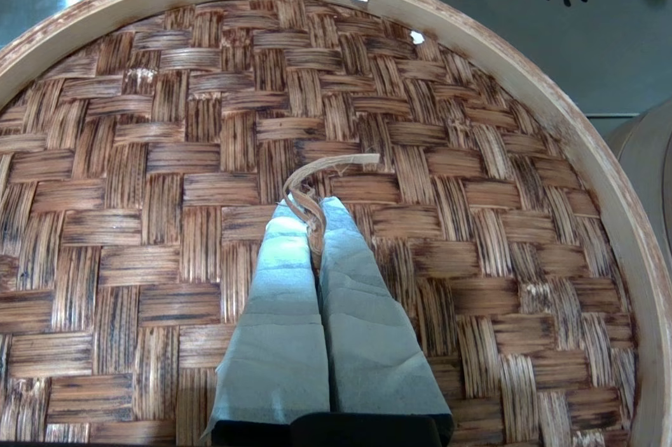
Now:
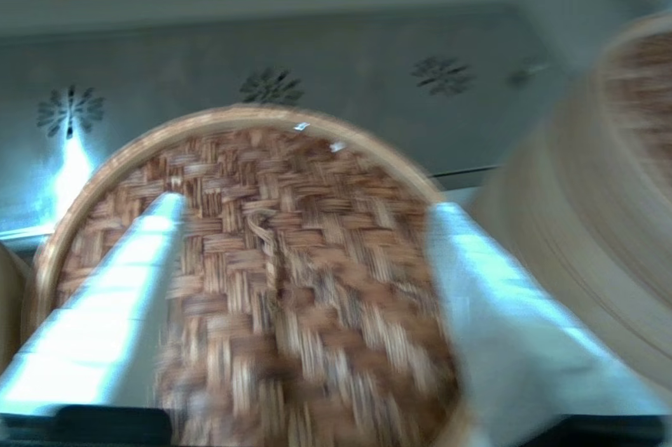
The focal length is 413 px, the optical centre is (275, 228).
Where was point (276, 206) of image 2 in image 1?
[318, 128]
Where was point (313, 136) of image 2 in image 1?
[382, 16]
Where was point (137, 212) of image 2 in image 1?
[72, 125]
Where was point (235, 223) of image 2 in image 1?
[243, 155]
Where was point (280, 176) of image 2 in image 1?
[325, 77]
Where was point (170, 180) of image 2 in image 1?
[134, 72]
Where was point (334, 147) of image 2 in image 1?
[415, 36]
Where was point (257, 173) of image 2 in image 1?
[287, 68]
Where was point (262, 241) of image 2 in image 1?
[286, 192]
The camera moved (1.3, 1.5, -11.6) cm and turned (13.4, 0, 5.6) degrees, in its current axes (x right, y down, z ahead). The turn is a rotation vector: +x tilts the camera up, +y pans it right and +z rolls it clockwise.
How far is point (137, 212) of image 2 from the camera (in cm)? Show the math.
Match in image 1: (72, 125)
Lens distortion: small
With the camera's turn undone = (72, 125) rotated by (-13.4, 0, -5.6) degrees = (73, 243)
Parallax in x = 73 - 137 = -64 px
Pixels from centre = 73 - 275 = -202 px
Depth = (focal length × move right - pixels from centre × move ahead) / parallax = (413 × 1.3 - (-202) × (-11.6)) / (-64) = (536.9 - 2343.2) / (-64) = -1806.3 / (-64) = 28.2 cm
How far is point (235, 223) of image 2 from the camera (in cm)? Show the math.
Match in image 1: (243, 155)
Lens distortion: small
With the camera's turn undone = (243, 155) rotated by (-13.4, 0, -5.6) degrees = (241, 256)
Parallax in y = 256 - 223 = 33 px
Pixels from centre = 256 - 228 = 28 px
Depth = (focal length × move down - pixels from centre × move ahead) / parallax = (413 × 1.5 - 28 × (-11.6)) / 33 = (619.5 - (-324.8)) / 33 = 944.3 / 33 = 28.6 cm
